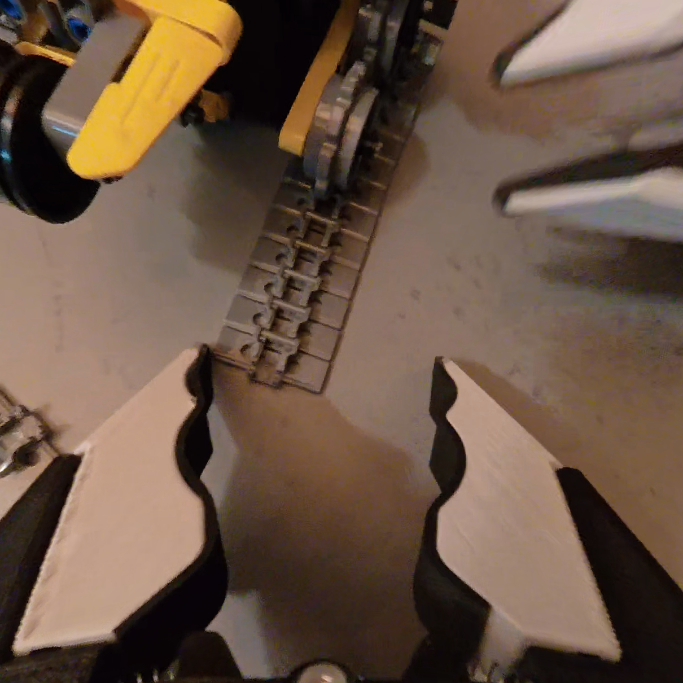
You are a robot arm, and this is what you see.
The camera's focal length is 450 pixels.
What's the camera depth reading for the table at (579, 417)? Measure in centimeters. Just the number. 16.5
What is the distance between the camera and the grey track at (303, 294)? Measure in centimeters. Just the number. 15.9
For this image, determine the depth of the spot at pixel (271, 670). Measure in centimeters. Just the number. 11.9
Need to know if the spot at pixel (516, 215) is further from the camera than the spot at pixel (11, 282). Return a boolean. True
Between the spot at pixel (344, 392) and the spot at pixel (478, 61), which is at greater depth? spot at pixel (478, 61)
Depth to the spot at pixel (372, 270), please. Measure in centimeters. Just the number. 17.4
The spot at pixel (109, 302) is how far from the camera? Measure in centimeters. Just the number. 15.2
